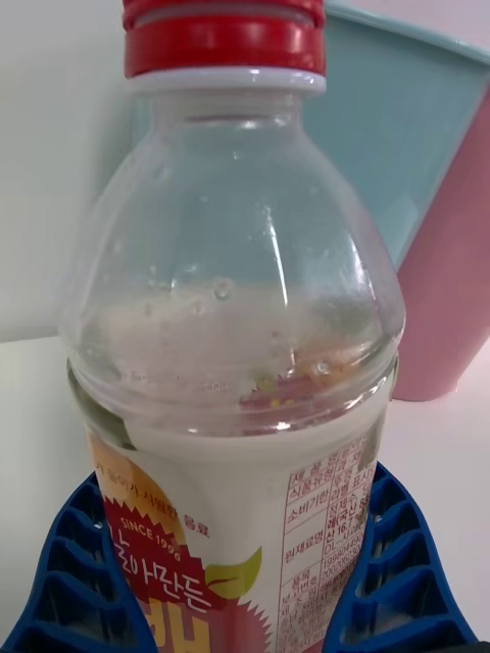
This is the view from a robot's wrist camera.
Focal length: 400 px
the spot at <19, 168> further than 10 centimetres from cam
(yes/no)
yes
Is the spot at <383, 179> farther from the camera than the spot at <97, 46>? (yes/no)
no
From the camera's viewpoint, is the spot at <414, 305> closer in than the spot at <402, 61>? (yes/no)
no
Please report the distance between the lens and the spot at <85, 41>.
21.8 centimetres
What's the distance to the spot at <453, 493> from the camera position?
26.4 centimetres
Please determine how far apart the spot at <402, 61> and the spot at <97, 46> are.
17.9 centimetres
